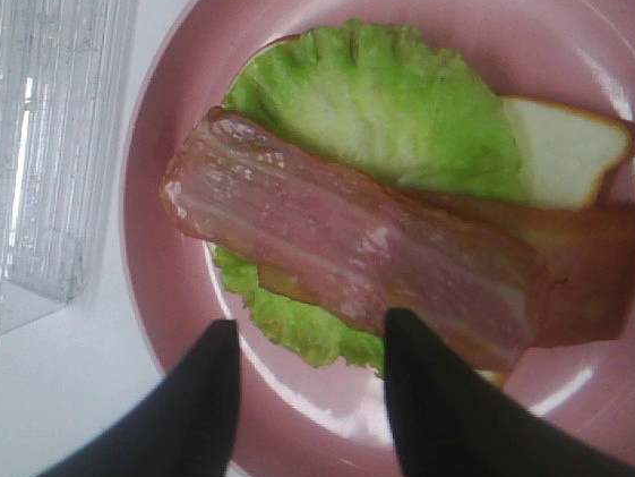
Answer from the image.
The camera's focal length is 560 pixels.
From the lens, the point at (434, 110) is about 17.2cm away.
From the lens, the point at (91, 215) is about 27.2cm away.
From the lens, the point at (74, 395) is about 28.9cm away.
